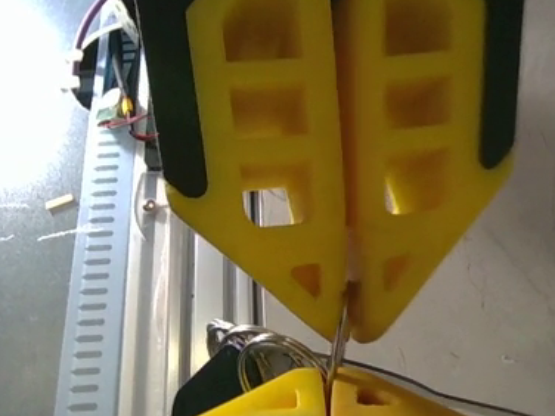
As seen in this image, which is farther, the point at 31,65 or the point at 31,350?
the point at 31,65

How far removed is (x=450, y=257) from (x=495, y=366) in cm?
8.0

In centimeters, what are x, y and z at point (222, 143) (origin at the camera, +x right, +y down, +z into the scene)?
(-0.8, -0.9, 8.2)

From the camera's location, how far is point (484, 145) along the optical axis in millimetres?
87

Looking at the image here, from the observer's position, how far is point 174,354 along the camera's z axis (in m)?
0.40

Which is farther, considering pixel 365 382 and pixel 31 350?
pixel 31 350

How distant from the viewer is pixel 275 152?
83 millimetres

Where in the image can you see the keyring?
[337, 347]

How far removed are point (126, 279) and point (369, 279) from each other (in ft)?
1.17

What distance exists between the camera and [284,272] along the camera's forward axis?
89 mm

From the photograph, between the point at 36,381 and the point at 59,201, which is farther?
the point at 59,201

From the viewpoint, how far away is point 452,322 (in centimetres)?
39.8

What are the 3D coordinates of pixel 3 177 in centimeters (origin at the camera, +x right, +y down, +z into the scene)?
(-21.2, -2.4, 46.3)

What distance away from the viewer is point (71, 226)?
1.453ft

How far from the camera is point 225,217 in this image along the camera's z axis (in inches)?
3.36

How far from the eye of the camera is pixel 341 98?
8.7 centimetres

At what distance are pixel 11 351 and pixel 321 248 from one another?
38.2cm

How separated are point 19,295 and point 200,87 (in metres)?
0.39
